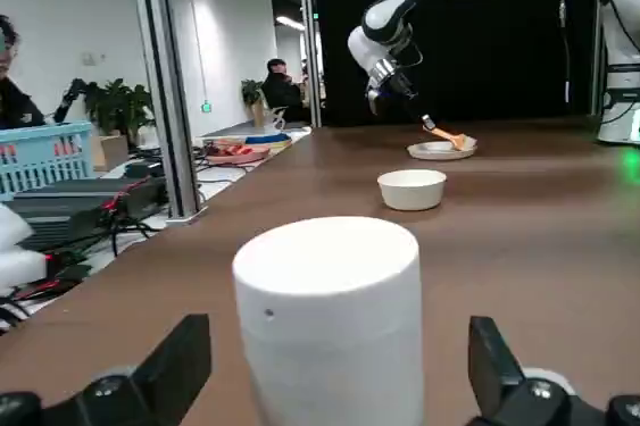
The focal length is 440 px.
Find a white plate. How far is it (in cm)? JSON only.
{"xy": [440, 150], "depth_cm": 118.6}
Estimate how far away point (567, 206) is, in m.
0.707
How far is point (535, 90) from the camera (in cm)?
181.3
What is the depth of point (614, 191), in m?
0.764
